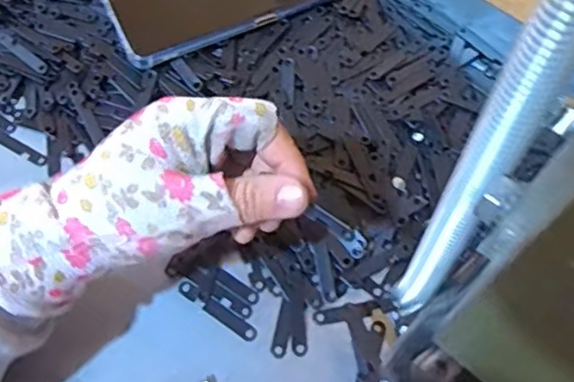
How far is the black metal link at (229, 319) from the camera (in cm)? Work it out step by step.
Edges: (206, 302), (255, 337)
Physical span: about 3.5 cm
Apparent span = sqrt((255 - 206)^2 + (337 - 302)^2) = 60 px
Focal length: about 640 px
Depth = focal length * physical span / apparent span = 640 * 3.5 / 60 = 37.3 cm
